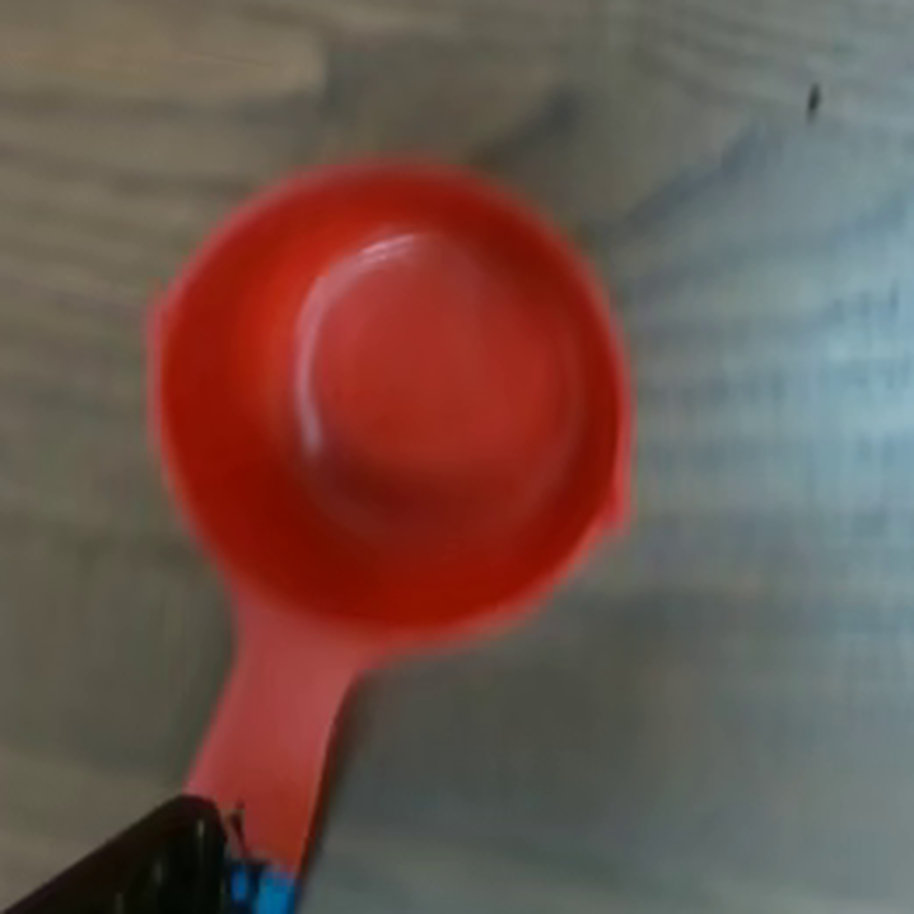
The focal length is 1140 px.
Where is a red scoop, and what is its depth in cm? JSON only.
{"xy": [386, 358], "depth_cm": 17.2}
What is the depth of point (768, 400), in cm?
17.7
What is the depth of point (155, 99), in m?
0.18
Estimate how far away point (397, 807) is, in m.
0.18
